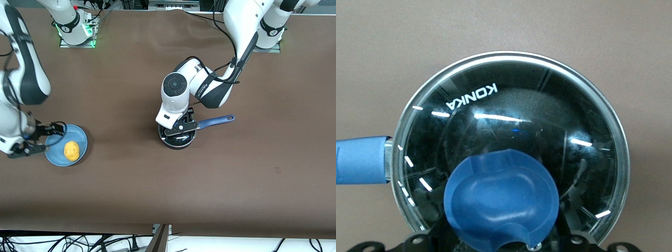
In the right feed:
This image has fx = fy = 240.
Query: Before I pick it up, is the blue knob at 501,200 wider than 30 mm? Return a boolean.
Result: True
